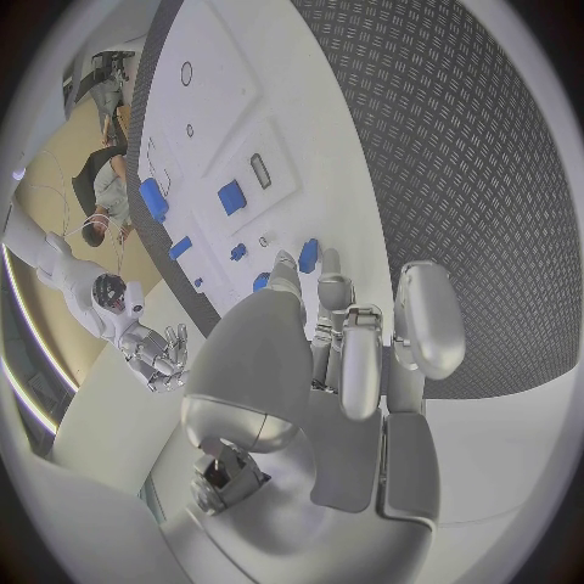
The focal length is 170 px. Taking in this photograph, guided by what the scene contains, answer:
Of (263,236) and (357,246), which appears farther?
(263,236)

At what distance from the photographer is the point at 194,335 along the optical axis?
3.753 ft

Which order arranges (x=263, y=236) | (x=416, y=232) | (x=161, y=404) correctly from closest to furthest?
(x=416, y=232), (x=263, y=236), (x=161, y=404)

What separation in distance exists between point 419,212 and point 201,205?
0.239 meters

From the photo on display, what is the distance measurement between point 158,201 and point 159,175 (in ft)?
0.176

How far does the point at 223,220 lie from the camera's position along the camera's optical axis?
0.183m

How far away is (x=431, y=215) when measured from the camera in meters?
0.090

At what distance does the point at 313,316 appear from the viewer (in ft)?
0.677

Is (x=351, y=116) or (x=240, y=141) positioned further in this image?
(x=240, y=141)

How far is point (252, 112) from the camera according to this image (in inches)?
3.88

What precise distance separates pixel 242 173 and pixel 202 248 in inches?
5.65

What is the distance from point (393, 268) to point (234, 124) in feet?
0.554

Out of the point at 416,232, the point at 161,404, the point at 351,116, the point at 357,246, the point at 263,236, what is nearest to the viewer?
the point at 351,116

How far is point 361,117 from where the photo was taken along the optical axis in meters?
0.080

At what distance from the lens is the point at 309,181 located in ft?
0.388

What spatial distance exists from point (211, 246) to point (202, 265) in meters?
0.046

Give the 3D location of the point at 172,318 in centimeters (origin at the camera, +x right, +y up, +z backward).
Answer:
(-100.7, -16.3, -113.1)

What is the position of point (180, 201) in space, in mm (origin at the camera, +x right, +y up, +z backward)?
(-179, 115, -208)

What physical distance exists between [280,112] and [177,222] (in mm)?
255

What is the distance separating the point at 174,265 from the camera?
1.275 ft

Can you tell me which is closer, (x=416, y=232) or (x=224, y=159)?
(x=416, y=232)

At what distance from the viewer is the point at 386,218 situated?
0.110 metres

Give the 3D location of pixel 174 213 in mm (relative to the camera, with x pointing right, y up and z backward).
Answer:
(-215, 114, -236)
